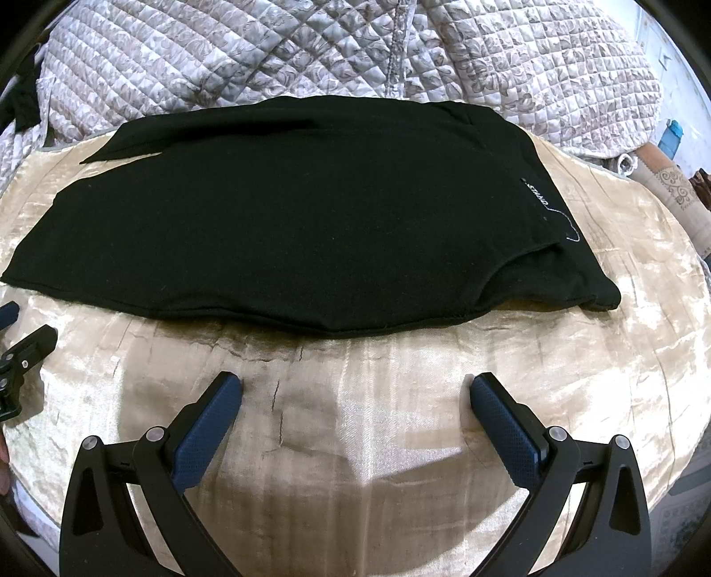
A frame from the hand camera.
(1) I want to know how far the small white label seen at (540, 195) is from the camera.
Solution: It's about 180 millimeters away.
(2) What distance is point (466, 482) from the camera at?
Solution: It's roughly 78 millimeters from the lens.
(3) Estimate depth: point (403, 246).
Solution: Approximately 133 millimeters.
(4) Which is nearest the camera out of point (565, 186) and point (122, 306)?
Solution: Point (122, 306).
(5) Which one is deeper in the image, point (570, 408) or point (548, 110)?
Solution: Point (548, 110) is the more distant one.
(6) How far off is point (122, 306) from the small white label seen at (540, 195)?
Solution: approx 303 millimeters
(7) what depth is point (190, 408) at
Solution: Close to 75 millimeters.
